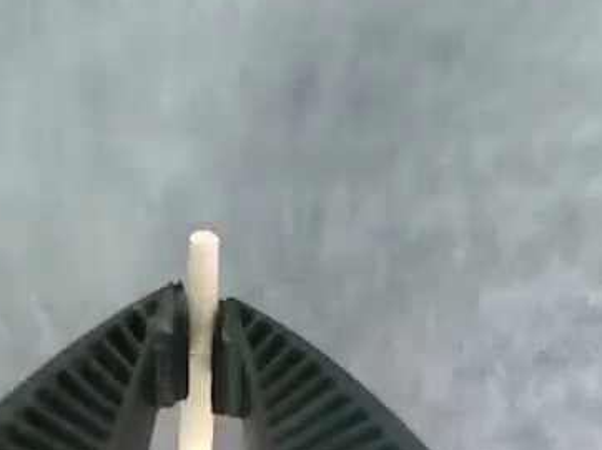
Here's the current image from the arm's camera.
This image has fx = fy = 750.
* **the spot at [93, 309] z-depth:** 20.1 cm
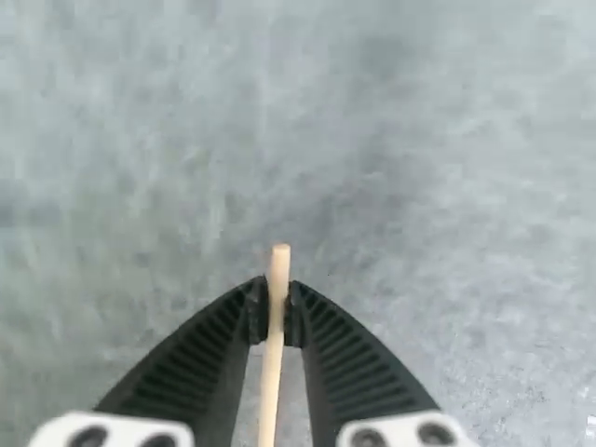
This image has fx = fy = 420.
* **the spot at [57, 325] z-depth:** 16.0 cm
